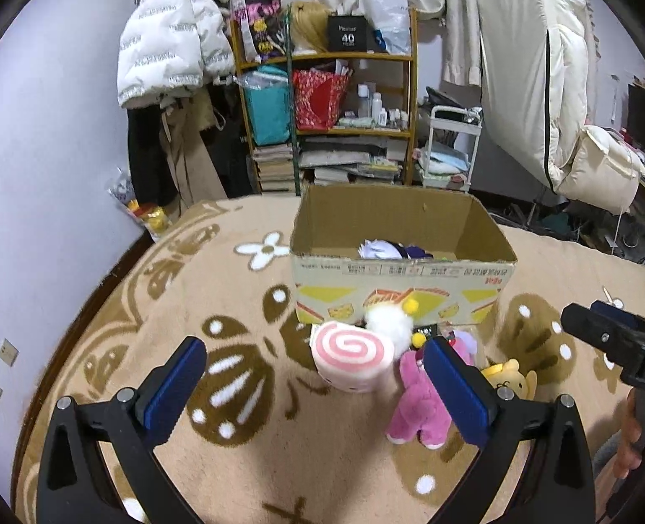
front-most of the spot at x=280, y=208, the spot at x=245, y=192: the spot at x=280, y=208
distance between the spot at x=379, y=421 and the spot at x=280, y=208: 426 mm
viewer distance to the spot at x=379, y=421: 220 mm
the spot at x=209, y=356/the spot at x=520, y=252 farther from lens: the spot at x=520, y=252
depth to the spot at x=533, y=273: 347 mm
